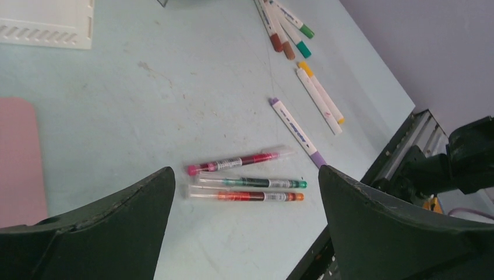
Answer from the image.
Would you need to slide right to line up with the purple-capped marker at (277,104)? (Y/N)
Y
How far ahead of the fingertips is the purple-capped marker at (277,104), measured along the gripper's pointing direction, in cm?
17 cm
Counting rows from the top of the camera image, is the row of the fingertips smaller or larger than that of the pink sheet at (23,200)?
smaller
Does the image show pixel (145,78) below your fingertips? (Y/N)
N
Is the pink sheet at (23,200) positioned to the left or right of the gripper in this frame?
left
